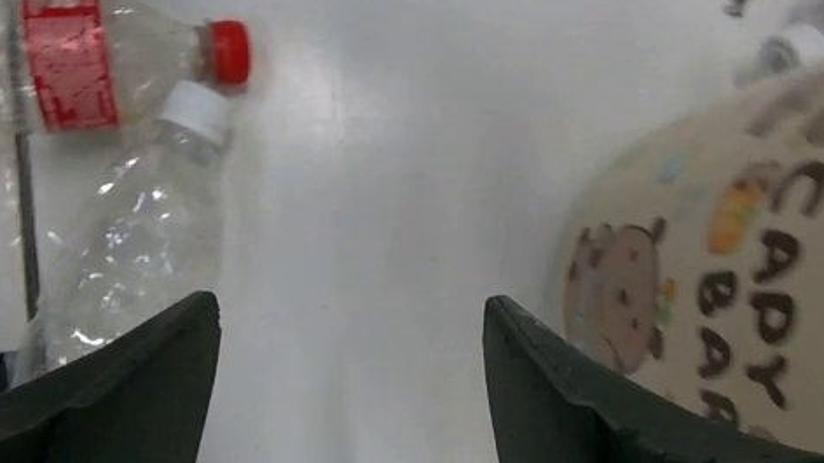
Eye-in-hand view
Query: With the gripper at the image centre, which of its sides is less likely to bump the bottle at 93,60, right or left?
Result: Right.
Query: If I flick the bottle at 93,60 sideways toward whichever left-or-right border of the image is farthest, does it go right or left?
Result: Right.
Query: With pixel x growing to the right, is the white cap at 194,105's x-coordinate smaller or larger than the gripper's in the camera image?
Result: Smaller.
